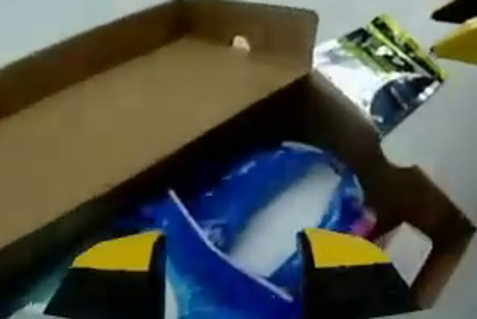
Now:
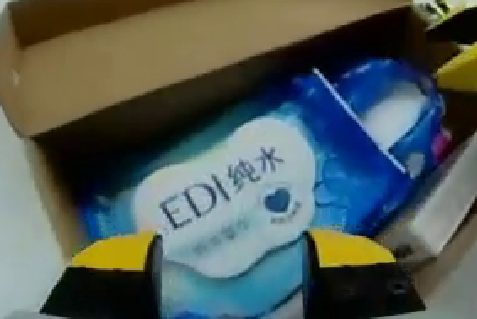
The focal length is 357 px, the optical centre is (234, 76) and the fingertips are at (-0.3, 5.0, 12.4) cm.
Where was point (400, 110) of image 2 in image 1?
[305, 204]
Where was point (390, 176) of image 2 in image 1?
[269, 307]
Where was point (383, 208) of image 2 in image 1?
out of view
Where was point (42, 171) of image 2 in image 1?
out of view
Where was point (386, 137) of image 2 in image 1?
[271, 258]
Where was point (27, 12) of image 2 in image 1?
out of view
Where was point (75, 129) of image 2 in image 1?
out of view
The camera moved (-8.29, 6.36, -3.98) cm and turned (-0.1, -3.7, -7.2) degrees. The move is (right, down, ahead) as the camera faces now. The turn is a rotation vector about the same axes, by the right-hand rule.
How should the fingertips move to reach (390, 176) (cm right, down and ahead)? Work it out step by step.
Match in image 1: (269, 307)
Lens distortion: too large to triangulate
Depth ≈ 20.3 cm
Right of the camera ≈ 9.8 cm
Down from the camera ≈ 6.3 cm
Offset = (right, down, depth) − fingertips = (9.8, 6.3, 20.3) − (-0.3, 5.0, 12.4) = (10.1, 1.3, 7.9) cm
Between the fingers? no
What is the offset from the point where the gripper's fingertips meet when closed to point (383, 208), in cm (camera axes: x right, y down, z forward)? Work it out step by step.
Match in image 1: out of view, so can't triangulate
Depth ≈ 19.7 cm
Right of the camera ≈ 9.3 cm
Down from the camera ≈ 8.2 cm
Offset = (right, down, depth) − fingertips = (9.3, 8.2, 19.7) − (-0.3, 5.0, 12.4) = (9.6, 3.2, 7.3) cm
Between the fingers? no
